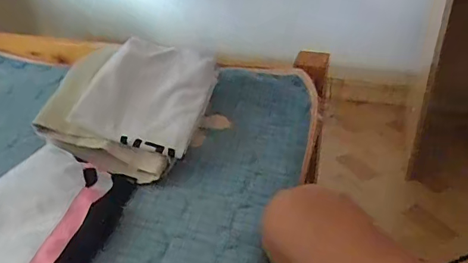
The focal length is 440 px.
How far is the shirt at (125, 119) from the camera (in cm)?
76.7
